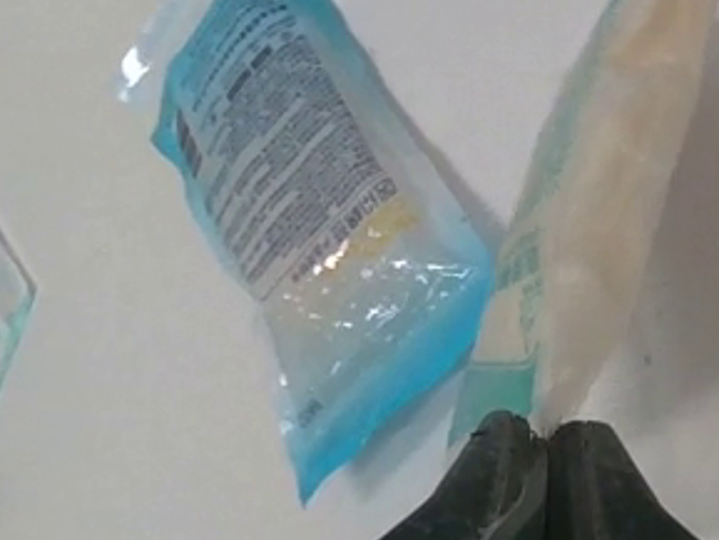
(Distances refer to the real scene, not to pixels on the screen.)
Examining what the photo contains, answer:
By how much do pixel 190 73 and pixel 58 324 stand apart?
0.472 ft

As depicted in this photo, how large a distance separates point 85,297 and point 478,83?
20.9cm

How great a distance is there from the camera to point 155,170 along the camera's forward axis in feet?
1.308

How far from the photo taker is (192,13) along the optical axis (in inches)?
14.24

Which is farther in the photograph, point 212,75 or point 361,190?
point 212,75

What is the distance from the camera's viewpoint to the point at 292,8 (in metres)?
0.325

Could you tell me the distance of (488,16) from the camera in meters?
0.281

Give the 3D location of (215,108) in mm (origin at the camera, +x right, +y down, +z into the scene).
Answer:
(-41, -48, 337)

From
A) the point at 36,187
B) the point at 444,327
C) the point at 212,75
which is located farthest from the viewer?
the point at 36,187

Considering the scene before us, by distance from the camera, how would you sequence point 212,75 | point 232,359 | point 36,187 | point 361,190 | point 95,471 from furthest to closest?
point 36,187 > point 95,471 > point 232,359 > point 212,75 > point 361,190

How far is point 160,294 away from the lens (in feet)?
1.298

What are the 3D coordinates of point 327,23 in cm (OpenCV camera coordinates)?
(-0.8, -7.1, 32.0)

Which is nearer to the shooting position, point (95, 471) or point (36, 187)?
point (95, 471)

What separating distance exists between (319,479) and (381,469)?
1.8 centimetres

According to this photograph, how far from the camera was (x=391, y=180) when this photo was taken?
11.40 inches

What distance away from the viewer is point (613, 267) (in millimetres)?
151

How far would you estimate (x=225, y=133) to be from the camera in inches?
13.12

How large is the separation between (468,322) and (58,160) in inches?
9.45

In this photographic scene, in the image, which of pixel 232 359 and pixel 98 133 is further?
pixel 98 133

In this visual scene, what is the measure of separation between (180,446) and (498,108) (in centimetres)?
17.6

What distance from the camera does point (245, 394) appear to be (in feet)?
1.170

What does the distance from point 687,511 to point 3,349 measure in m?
0.333

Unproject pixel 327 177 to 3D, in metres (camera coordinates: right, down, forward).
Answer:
(-0.008, -0.025, 0.302)
